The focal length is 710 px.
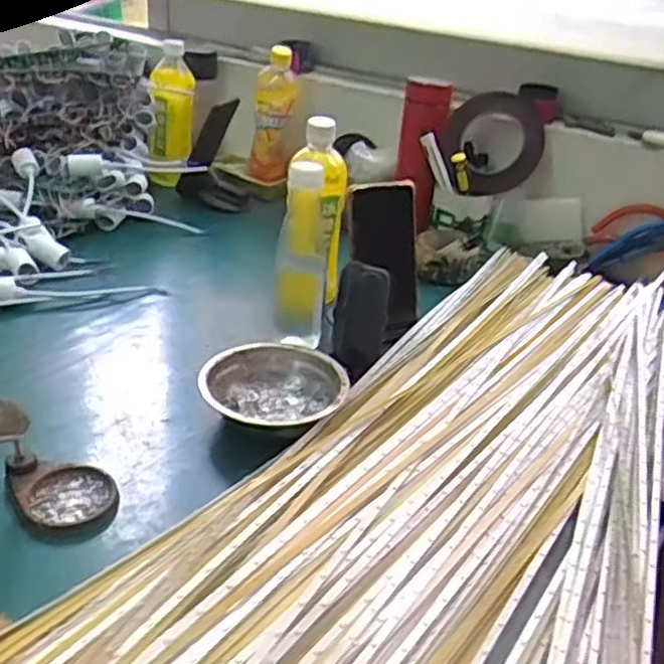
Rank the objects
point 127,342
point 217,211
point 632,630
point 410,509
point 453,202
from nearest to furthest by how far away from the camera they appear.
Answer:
point 632,630, point 410,509, point 127,342, point 453,202, point 217,211

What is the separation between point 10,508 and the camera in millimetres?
508

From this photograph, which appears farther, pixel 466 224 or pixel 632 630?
pixel 466 224

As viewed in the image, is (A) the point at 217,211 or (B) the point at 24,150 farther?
(A) the point at 217,211

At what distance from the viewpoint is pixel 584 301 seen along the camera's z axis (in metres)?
0.769

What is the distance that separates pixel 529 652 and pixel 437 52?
785mm

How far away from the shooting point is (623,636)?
439 millimetres

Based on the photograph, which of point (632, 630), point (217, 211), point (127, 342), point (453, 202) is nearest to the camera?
point (632, 630)

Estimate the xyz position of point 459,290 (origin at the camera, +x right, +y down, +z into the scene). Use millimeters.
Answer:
(147, -48, 820)

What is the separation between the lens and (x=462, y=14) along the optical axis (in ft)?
3.906

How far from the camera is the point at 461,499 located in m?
0.523

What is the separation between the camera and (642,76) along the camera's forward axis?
0.878 metres

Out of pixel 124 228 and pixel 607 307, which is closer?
pixel 607 307

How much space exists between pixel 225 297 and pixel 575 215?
54.6 centimetres

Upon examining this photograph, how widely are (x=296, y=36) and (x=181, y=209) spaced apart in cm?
31.7

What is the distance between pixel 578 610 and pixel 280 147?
777 mm

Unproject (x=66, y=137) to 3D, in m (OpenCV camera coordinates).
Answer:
(-0.358, -0.263, 0.958)

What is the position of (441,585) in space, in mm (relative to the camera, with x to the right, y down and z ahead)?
(72, 167, 467)

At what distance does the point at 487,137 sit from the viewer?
0.885 meters

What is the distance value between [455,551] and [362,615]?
89mm

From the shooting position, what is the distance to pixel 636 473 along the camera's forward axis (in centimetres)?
55.5

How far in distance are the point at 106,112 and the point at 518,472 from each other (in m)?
0.734

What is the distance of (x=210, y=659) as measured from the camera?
388 mm
